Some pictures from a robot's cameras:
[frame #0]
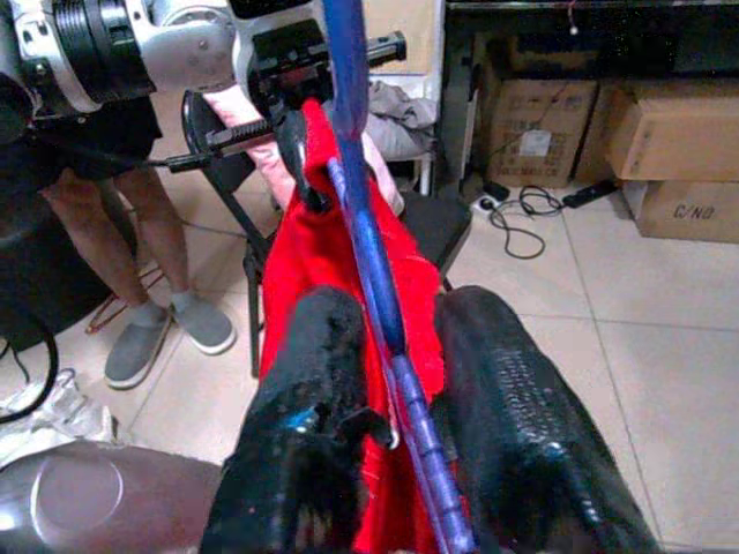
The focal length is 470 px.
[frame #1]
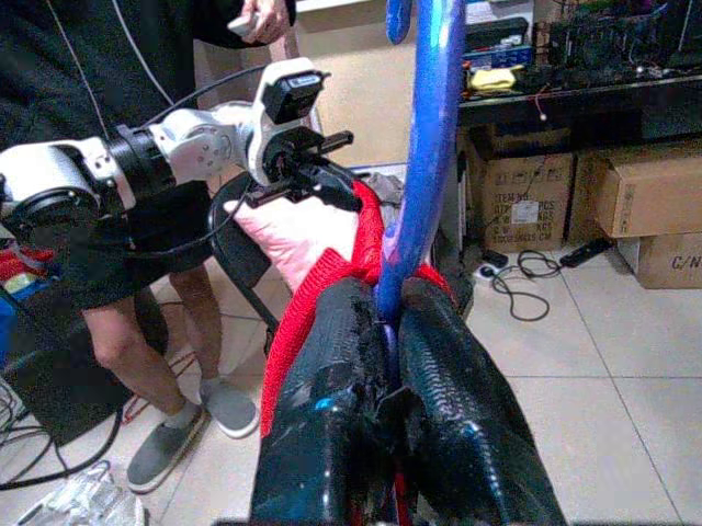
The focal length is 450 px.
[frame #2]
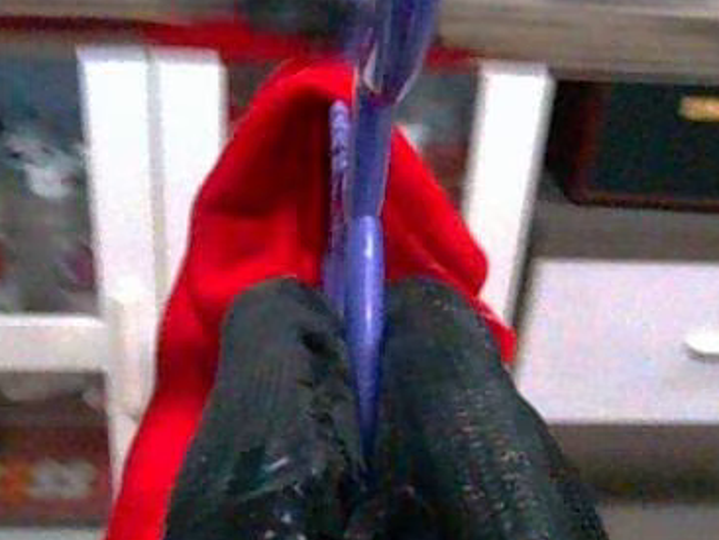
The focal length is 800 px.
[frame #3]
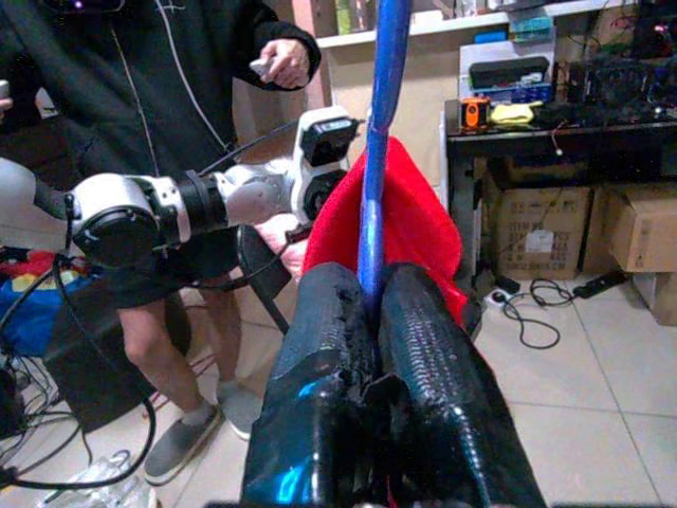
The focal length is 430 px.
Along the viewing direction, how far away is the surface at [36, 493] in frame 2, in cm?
98.7 cm
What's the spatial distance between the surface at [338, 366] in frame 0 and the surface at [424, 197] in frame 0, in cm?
99.2 cm
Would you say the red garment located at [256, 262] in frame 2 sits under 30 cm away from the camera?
yes
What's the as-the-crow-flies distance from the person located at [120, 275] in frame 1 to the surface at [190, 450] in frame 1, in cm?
54.8 cm
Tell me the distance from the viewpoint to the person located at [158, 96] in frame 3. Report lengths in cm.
80.7 cm
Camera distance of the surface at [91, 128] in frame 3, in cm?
78.9 cm
